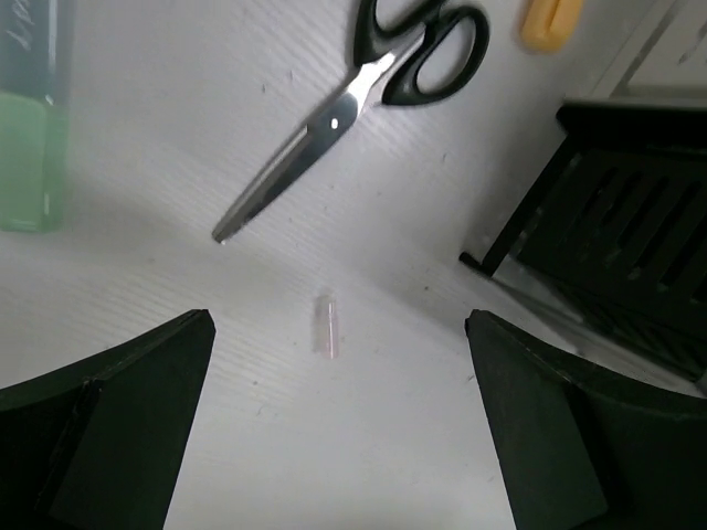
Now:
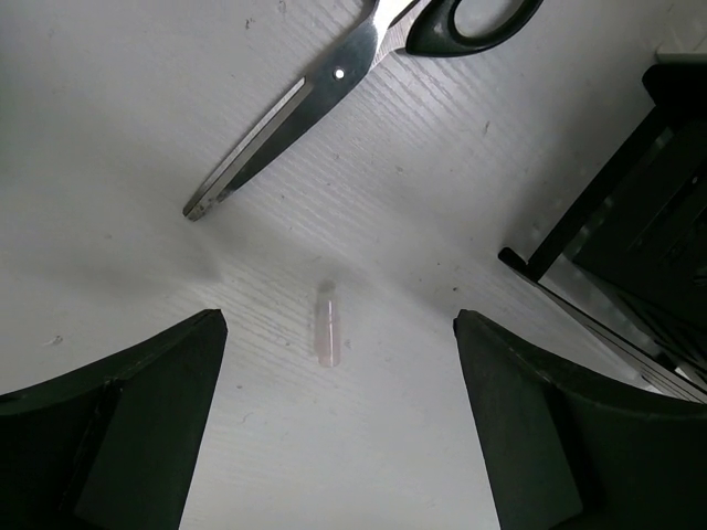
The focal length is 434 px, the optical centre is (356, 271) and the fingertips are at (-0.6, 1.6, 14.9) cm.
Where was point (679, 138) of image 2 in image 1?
[586, 160]
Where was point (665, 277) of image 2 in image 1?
[584, 265]
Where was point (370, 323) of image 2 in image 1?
[361, 320]
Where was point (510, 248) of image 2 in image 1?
[467, 252]
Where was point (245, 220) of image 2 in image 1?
[260, 240]
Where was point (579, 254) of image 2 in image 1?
[521, 253]
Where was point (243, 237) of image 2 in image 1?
[259, 255]
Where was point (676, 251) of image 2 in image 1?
[589, 245]
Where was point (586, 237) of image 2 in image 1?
[524, 240]
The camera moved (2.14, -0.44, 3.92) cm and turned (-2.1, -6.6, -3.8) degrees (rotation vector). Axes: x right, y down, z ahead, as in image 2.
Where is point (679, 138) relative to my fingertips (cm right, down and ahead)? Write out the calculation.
Same point in image 1: (586, 160)
Lens distortion: small
Corrected for the turn = (586, 160) rotated by (2.1, 6.6, 3.8) degrees = (666, 153)
Parallax in y = 153 - 138 = 15 px
Pixels from centre = 153 - 271 = -118 px
Depth = (focal length * move down - pixels from centre * move ahead) / parallax = (434 * (-0.44) - (-118) * 3.92) / 15 = (-190.96 - (-462.56)) / 15 = 271.6 / 15 = 18.1 cm
Right of the camera ~ 13.7 cm
Down from the camera ~ -5.6 cm
Offset = (right, down, depth) - fingertips = (13.7, -5.6, 18.1) - (-0.6, 1.6, 14.9) = (14.3, -7.2, 3.2) cm
Would closing now pinch that exact spot? no
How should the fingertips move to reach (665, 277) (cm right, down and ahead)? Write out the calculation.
Same point in image 1: (584, 265)
Lens distortion: small, but the point shifts too little to triangulate reliably
Depth ~ 15.2 cm
Right of the camera ~ 11.0 cm
Down from the camera ~ 0.2 cm
Offset = (right, down, depth) - fingertips = (11.0, 0.2, 15.2) - (-0.6, 1.6, 14.9) = (11.6, -1.4, 0.3) cm
Would closing now pinch that exact spot? no
